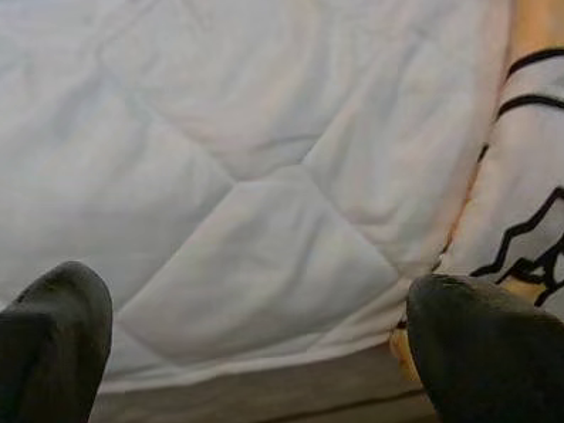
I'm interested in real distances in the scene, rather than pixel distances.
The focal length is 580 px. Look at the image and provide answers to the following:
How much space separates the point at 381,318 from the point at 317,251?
0.067 m

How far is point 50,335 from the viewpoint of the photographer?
0.068m

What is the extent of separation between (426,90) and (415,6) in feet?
0.162

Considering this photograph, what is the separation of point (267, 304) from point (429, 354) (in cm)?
19.7

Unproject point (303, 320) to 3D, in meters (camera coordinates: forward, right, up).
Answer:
(0.308, 0.011, -0.059)

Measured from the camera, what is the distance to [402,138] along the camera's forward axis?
30.1 cm

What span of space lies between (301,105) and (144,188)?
0.088m

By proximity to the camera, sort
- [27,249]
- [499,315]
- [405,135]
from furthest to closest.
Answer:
[405,135] > [27,249] > [499,315]

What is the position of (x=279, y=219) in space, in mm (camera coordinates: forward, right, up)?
(280, -2, -4)

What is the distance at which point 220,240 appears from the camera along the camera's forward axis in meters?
0.271

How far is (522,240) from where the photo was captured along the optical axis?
12.46 inches

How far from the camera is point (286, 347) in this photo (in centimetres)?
32.1

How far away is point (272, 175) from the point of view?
0.278 metres

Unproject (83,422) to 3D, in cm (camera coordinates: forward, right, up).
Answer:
(8.3, -3.0, -3.2)

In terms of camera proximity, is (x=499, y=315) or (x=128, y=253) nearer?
(x=499, y=315)

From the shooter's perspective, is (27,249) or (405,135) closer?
(27,249)

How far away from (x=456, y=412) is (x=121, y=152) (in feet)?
0.670

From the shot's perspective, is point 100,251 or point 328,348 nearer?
point 100,251

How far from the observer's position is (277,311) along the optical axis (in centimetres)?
29.7

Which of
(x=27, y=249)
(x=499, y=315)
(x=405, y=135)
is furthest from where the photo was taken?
(x=405, y=135)

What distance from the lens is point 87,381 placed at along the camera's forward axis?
0.276ft

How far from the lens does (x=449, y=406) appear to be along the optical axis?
90 millimetres
